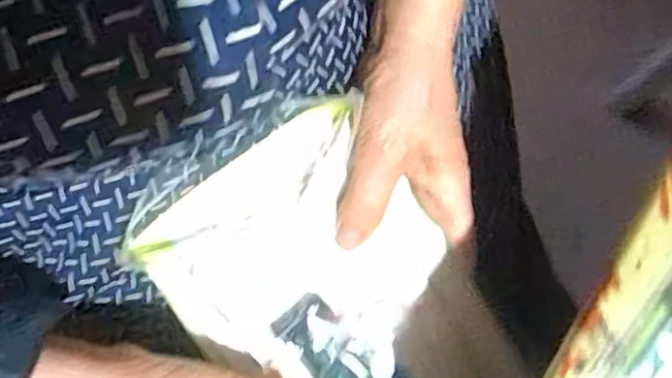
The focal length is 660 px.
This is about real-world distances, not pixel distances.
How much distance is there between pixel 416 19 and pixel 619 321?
172 millimetres

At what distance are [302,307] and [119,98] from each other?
0.654 feet

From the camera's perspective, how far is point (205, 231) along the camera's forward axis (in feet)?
1.134

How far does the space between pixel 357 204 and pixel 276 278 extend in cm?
6.2

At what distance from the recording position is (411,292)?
347 millimetres

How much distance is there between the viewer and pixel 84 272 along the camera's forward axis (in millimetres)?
330

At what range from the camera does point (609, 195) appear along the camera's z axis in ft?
3.755

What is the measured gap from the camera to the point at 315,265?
0.353m

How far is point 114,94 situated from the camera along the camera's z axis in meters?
0.159

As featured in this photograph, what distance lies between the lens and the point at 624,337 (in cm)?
23.6

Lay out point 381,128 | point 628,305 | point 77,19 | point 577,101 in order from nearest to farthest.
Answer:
1. point 77,19
2. point 628,305
3. point 381,128
4. point 577,101

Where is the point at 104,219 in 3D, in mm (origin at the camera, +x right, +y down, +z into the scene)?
(-114, 15, 322)

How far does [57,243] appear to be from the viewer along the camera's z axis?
33.8 cm

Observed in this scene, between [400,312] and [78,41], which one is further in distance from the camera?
[400,312]

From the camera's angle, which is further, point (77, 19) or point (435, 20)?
point (435, 20)

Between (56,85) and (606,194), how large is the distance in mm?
1135

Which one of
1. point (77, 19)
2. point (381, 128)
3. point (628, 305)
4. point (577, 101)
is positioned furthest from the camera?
point (577, 101)

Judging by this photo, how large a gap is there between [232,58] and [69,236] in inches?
8.24

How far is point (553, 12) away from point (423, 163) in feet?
3.431

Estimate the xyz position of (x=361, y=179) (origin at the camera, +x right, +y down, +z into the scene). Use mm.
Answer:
(13, -4, 328)

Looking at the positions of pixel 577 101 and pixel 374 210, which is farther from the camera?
pixel 577 101

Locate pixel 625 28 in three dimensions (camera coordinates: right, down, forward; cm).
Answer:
(49.4, -27.3, 113.2)

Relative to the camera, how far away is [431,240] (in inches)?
13.75
